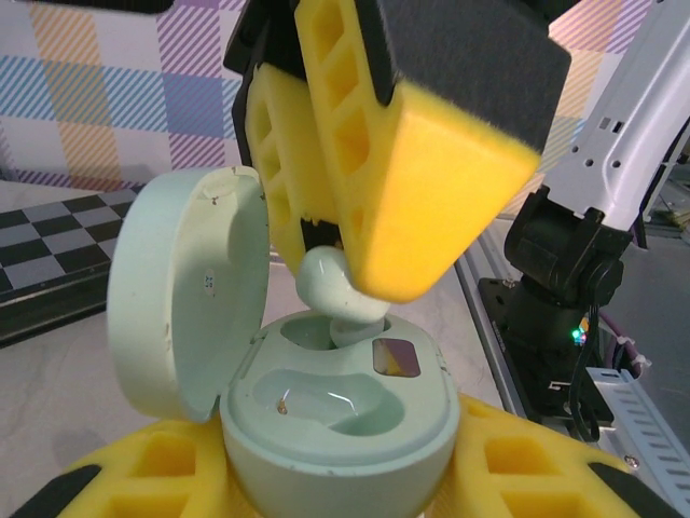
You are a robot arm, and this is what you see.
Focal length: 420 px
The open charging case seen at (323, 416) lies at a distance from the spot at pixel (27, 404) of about 34.5 cm.
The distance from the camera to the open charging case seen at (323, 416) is 6.5 cm.
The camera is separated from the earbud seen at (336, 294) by 8.1 cm.
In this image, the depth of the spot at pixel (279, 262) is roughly 50.2 cm.
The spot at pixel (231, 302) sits 8.3 cm from the camera.
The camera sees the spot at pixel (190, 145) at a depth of 66.7 cm.
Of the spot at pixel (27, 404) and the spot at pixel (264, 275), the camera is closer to the spot at pixel (264, 275).
